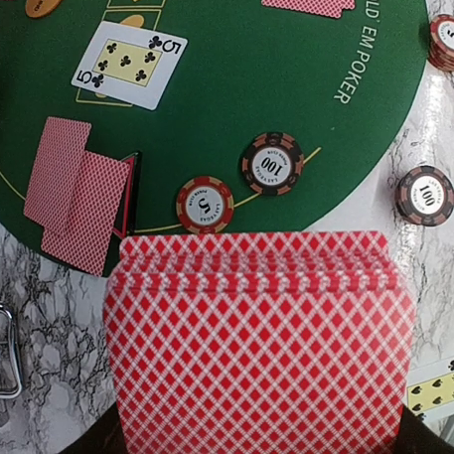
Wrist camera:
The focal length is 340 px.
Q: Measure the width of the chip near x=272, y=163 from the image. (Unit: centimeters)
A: 4 centimeters
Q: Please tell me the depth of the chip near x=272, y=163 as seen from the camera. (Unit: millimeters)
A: 224 millimeters
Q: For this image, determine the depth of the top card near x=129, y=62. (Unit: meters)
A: 0.24 meters
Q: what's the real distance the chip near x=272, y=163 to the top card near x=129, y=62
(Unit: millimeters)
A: 143 millimeters
